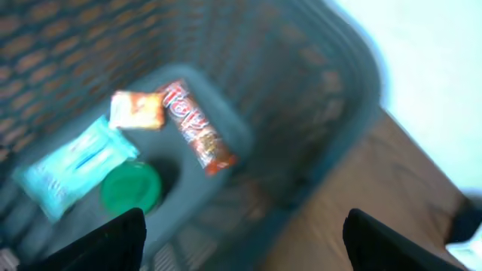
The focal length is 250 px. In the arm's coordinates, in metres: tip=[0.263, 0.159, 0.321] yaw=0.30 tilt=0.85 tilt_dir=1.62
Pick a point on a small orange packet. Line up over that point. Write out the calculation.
Small orange packet: pixel (135, 111)
Going straight down, the gripper lands at: (186, 225)
Error right in the image ≈ -0.092 m
Error up in the image ≈ 0.164 m
Image right, in the arm's axes = (cos(yaw), sin(yaw)) = (cos(0.30), sin(0.30)) = (0.955, 0.296)
Image up, in the arm's axes = (-sin(yaw), cos(yaw)) = (-0.296, 0.955)
Move = error right × image right + error up × image up = -0.092 × (0.955, 0.296) + 0.164 × (-0.296, 0.955) = (-0.136, 0.129) m
Goal = tip + move = (0.263, 0.159) + (-0.136, 0.129) = (0.127, 0.288) m
Distance to move = √((-0.136)² + 0.129²) = 0.187 m
Lined up to begin with (within 0.02 m)? 0.187 ≥ 0.02, so no
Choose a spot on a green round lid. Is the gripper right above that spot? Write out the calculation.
Green round lid: pixel (132, 187)
Going straight down, the gripper lands at: (186, 225)
Error right in the image ≈ -0.071 m
Error up in the image ≈ 0.041 m
Image right, in the arm's axes = (cos(yaw), sin(yaw)) = (cos(0.30), sin(0.30)) = (0.955, 0.296)
Image up, in the arm's axes = (-sin(yaw), cos(yaw)) = (-0.296, 0.955)
Move = error right × image right + error up × image up = -0.071 × (0.955, 0.296) + 0.041 × (-0.296, 0.955) = (-0.080, 0.018) m
Goal = tip + move = (0.263, 0.159) + (-0.080, 0.018) = (0.183, 0.177) m
Distance to move = √((-0.080)² + 0.018²) = 0.082 m
Lined up (within 0.02 m)? 0.082 ≥ 0.02, so no
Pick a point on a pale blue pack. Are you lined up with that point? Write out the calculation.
Pale blue pack: pixel (74, 167)
Going straight down, the gripper lands at: (186, 225)
Error right in the image ≈ -0.158 m
Error up in the image ≈ 0.072 m
Image right, in the arm's axes = (cos(yaw), sin(yaw)) = (cos(0.30), sin(0.30)) = (0.955, 0.296)
Image up, in the arm's axes = (-sin(yaw), cos(yaw)) = (-0.296, 0.955)
Move = error right × image right + error up × image up = -0.158 × (0.955, 0.296) + 0.072 × (-0.296, 0.955) = (-0.172, 0.022) m
Goal = tip + move = (0.263, 0.159) + (-0.172, 0.022) = (0.091, 0.181) m
Distance to move = √((-0.172)² + 0.022²) = 0.173 m
Lined up (within 0.02 m)? 0.173 ≥ 0.02, so no
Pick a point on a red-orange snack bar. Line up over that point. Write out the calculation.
Red-orange snack bar: pixel (197, 126)
Going straight down, the gripper lands at: (186, 225)
Error right in the image ≈ 0.005 m
Error up in the image ≈ 0.155 m
Image right, in the arm's axes = (cos(yaw), sin(yaw)) = (cos(0.30), sin(0.30)) = (0.955, 0.296)
Image up, in the arm's axes = (-sin(yaw), cos(yaw)) = (-0.296, 0.955)
Move = error right × image right + error up × image up = 0.005 × (0.955, 0.296) + 0.155 × (-0.296, 0.955) = (-0.041, 0.150) m
Goal = tip + move = (0.263, 0.159) + (-0.041, 0.150) = (0.222, 0.309) m
Distance to move = √((-0.041)² + 0.150²) = 0.156 m
Lined up to begin with (within 0.02 m)? 0.156 ≥ 0.02, so no
